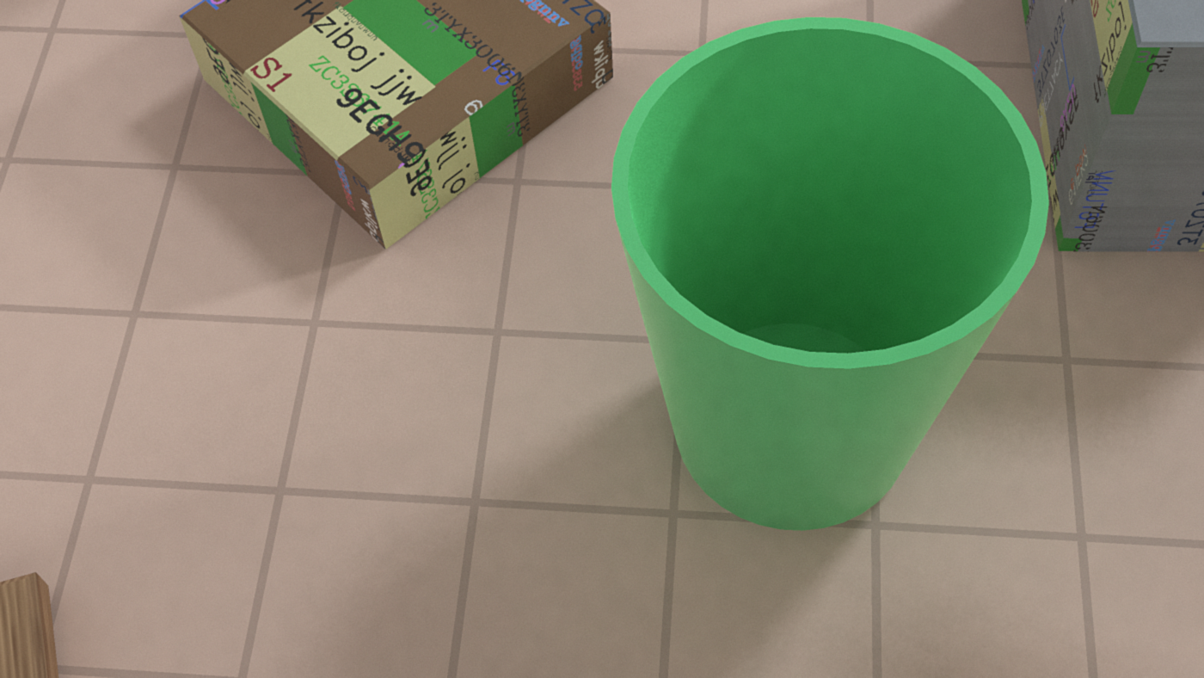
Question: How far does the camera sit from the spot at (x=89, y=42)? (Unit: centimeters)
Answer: 43

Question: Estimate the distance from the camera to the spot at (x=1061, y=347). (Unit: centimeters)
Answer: 37

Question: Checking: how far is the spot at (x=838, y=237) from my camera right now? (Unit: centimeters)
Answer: 35

